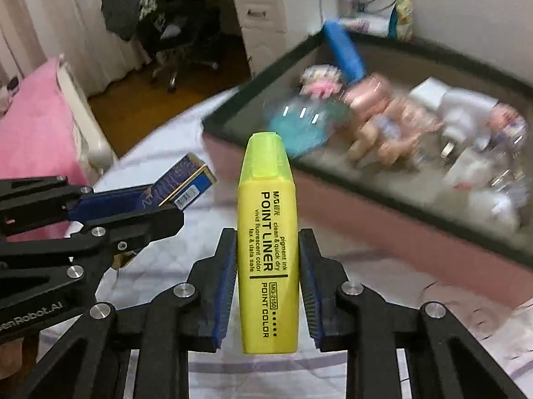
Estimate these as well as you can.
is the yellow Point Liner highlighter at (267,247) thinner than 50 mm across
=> Yes.
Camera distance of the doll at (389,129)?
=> About 202 mm.
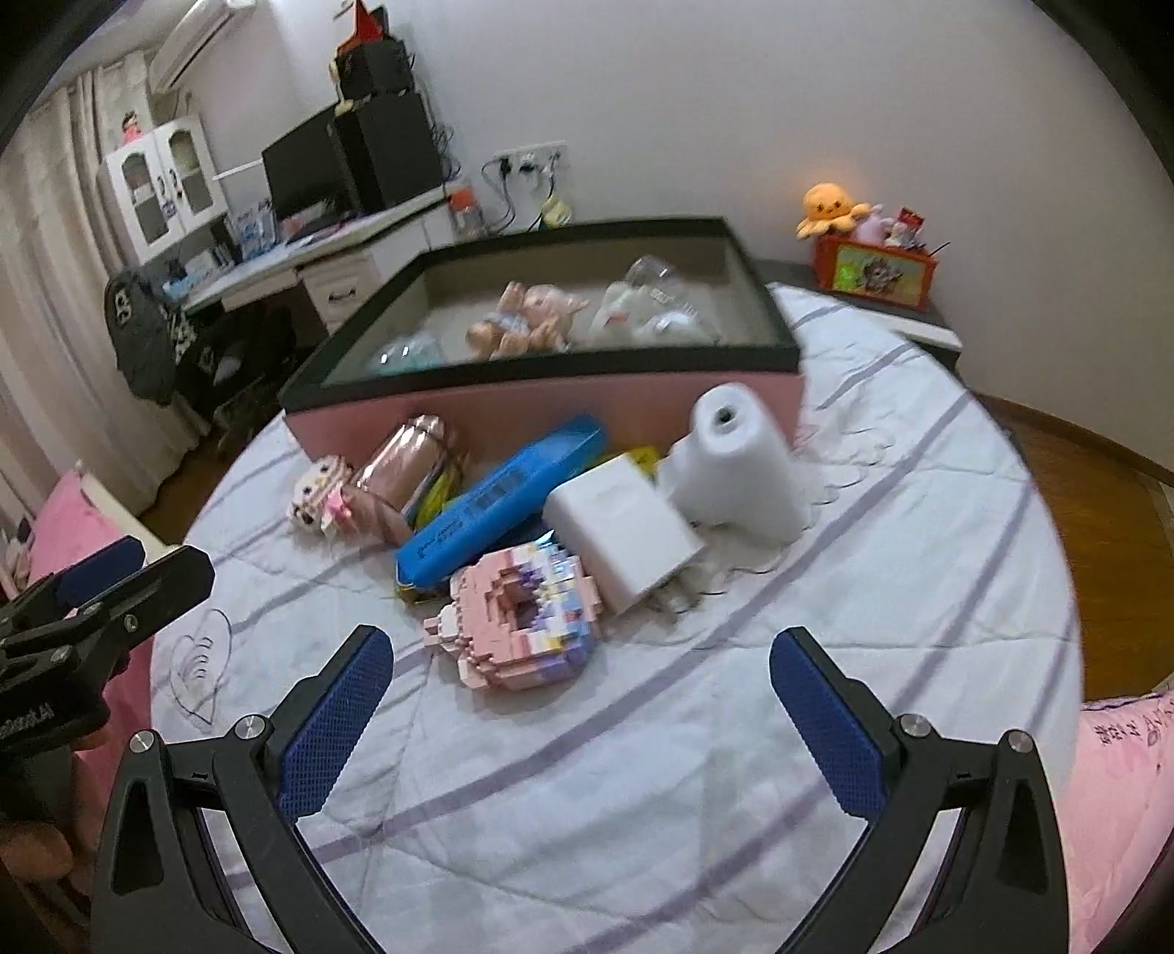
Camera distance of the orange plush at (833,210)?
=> About 822 mm.
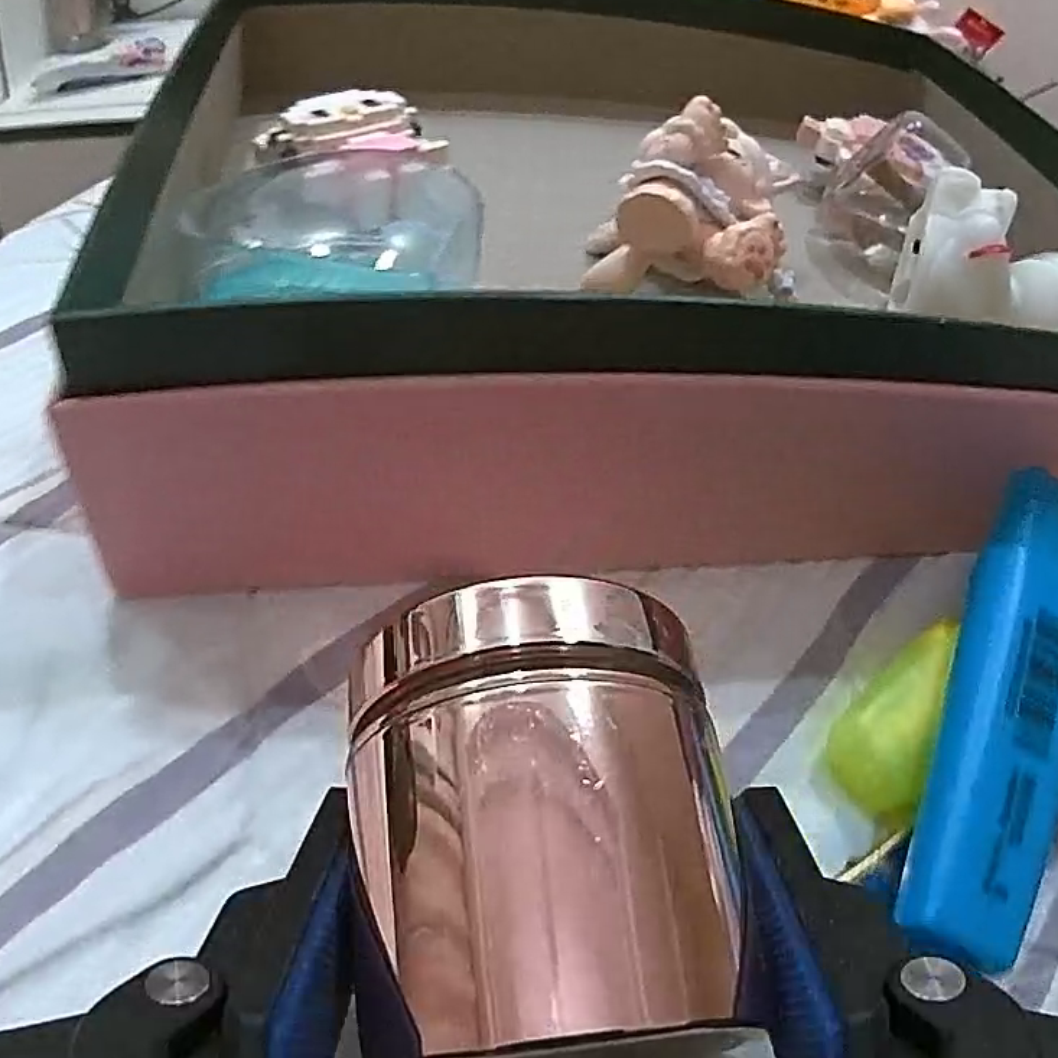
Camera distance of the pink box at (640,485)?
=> About 152 mm.
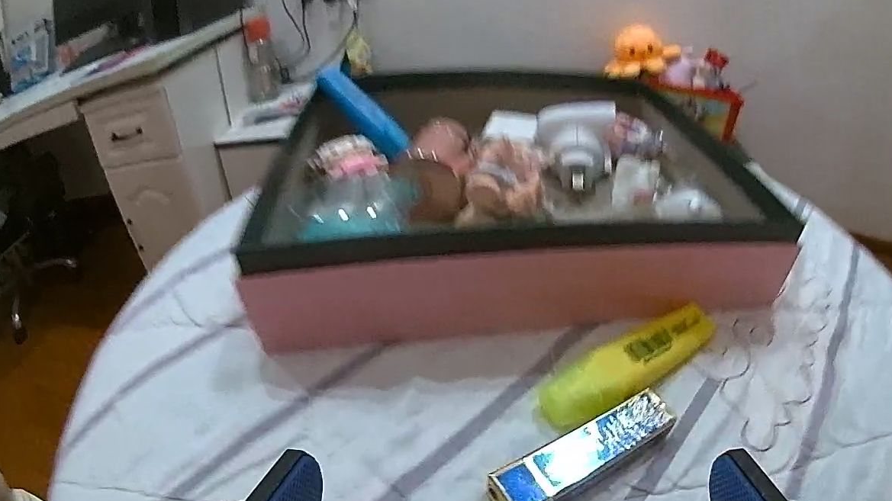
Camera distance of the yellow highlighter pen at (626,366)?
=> About 199 mm.
